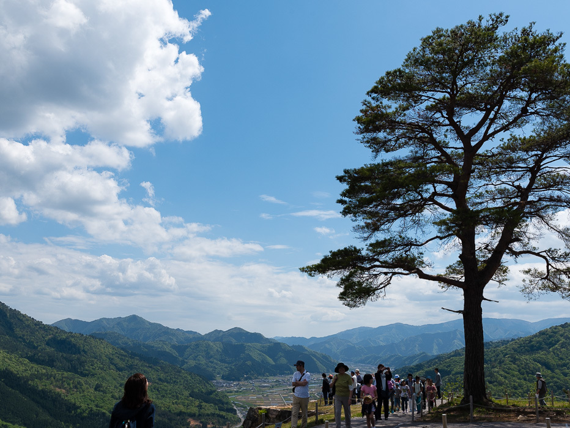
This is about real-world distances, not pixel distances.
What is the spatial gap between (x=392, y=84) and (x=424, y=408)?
14.2 metres

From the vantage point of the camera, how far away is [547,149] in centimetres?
1457

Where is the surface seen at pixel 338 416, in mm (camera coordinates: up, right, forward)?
(-5216, 1393, 10554)

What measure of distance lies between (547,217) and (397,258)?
5955 mm

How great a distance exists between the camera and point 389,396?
46.7 ft

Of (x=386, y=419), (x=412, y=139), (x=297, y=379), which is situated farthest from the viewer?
(x=412, y=139)

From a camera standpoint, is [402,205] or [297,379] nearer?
[297,379]

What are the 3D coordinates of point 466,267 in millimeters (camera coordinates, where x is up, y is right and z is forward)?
(-2040, 6889, 15495)

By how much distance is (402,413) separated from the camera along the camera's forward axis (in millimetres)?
16553

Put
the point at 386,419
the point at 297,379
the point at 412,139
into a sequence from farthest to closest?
the point at 412,139
the point at 386,419
the point at 297,379

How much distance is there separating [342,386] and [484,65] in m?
11.8

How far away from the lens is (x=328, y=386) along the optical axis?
20.0 meters

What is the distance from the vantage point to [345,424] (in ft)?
40.0

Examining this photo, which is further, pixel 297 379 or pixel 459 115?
pixel 459 115

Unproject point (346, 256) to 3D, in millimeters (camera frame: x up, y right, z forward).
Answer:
(-1559, 2288, 15139)

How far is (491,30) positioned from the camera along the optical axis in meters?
14.2

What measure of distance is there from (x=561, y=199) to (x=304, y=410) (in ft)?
38.8

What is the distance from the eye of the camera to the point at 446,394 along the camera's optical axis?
23.4 metres

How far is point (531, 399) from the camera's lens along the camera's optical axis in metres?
21.2

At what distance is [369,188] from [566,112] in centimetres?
708

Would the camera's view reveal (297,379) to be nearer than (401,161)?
Yes

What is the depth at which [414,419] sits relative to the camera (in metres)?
13.9

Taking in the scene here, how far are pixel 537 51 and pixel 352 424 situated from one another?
13782 mm
